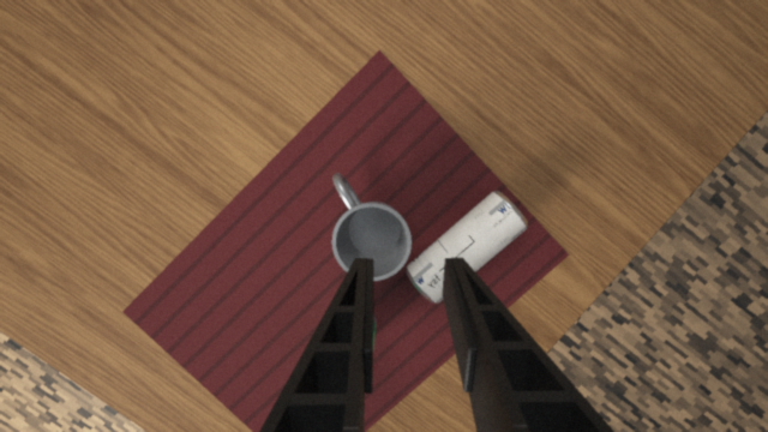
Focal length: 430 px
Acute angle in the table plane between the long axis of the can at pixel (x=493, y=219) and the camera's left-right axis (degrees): 42
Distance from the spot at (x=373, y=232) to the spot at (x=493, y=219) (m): 0.136
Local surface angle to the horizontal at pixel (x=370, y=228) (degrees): 0
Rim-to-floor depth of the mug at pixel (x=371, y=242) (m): 0.064
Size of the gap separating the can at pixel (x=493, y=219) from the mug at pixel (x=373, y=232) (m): 0.015
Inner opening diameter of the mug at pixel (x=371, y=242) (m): 0.072
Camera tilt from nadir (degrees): 9
